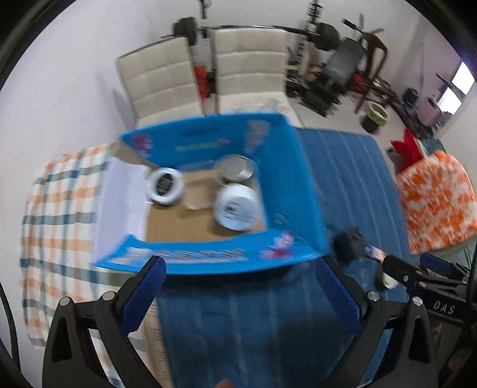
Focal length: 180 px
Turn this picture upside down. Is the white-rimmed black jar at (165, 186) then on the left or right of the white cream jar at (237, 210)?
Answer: right
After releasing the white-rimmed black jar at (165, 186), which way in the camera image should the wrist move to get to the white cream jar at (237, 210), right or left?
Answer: right
